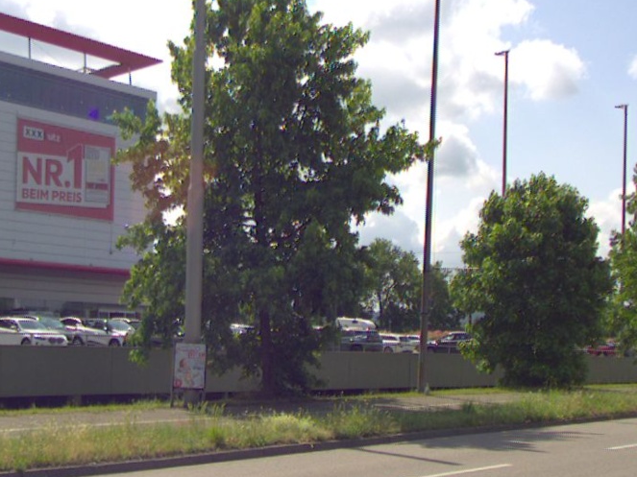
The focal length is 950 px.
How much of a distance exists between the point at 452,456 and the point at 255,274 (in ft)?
24.3

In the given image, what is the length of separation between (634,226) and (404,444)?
31.9m

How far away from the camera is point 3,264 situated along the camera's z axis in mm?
76377

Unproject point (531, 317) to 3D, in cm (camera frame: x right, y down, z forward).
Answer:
(677, 254, 3244)

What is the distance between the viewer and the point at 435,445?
1478 centimetres

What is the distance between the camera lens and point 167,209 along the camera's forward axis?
21521mm

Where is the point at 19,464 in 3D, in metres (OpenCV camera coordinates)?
(-3.35, 2.43, 10.23)

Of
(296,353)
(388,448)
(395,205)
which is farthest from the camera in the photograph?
(296,353)

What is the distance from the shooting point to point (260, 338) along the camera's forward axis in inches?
910

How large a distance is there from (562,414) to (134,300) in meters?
9.77

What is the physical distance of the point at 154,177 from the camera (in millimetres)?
22107

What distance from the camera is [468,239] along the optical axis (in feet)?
108

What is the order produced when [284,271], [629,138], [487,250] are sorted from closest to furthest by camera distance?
[284,271] < [487,250] < [629,138]

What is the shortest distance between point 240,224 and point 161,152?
7.80 ft

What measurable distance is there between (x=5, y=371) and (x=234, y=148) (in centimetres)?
774

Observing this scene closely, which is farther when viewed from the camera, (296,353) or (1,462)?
(296,353)

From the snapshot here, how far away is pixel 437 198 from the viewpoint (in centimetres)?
2621

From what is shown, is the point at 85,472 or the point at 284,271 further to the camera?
the point at 284,271

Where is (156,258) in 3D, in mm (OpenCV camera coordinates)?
(-3555, 411, 20635)

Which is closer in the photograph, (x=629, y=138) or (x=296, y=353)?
(x=296, y=353)

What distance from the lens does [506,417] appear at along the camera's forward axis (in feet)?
61.2

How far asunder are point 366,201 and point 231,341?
466cm

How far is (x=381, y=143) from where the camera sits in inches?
865
